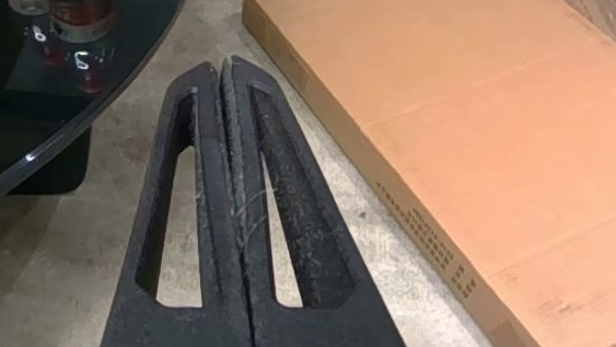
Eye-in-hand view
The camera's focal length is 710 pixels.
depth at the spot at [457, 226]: 90 cm.
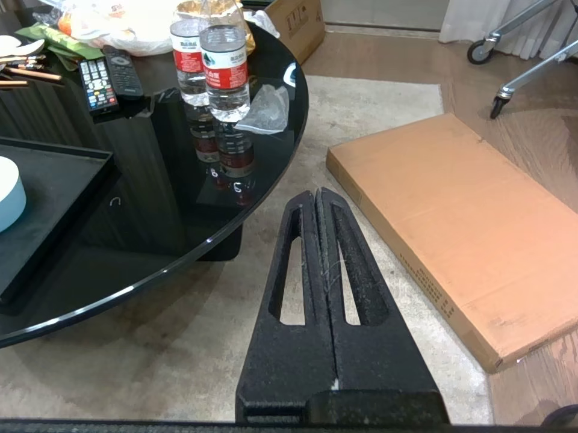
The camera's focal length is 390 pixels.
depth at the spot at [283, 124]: 61 cm.
